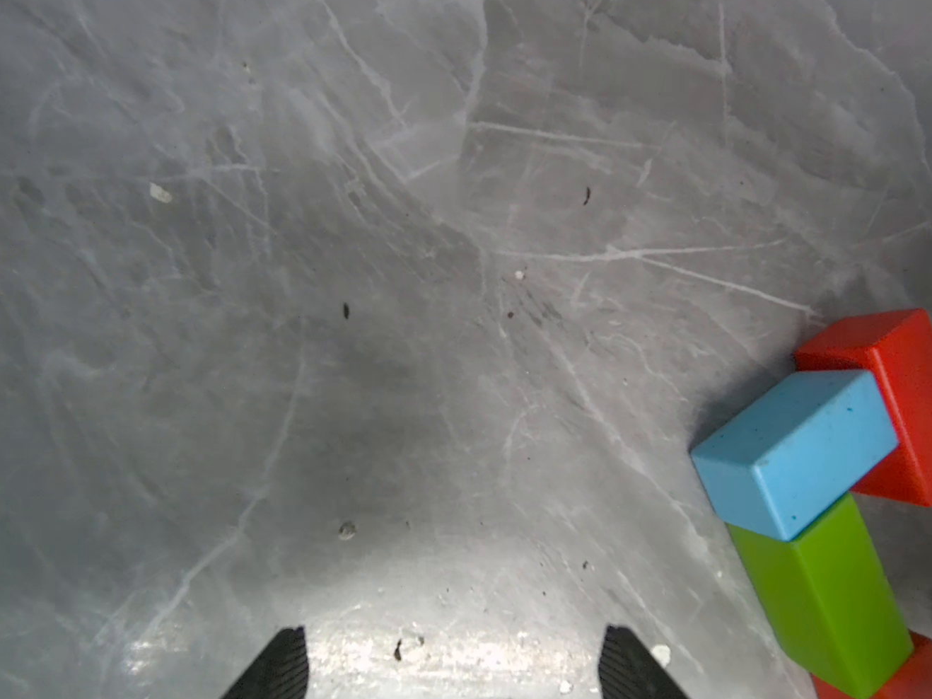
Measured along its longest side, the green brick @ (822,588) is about 60 millimetres.
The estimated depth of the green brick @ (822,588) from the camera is 154 millimetres.
